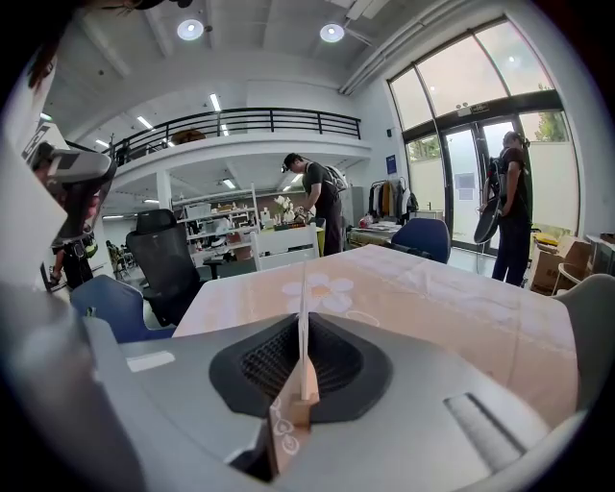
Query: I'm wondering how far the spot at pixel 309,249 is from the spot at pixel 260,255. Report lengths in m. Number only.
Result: 0.28
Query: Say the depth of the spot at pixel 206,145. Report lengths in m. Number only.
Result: 2.34
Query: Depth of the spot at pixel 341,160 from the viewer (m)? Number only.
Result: 4.28
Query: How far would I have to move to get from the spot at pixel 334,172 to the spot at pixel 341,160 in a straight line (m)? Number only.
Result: 3.10
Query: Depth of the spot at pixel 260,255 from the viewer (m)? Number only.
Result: 0.78
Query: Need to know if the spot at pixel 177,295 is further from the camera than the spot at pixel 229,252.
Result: no
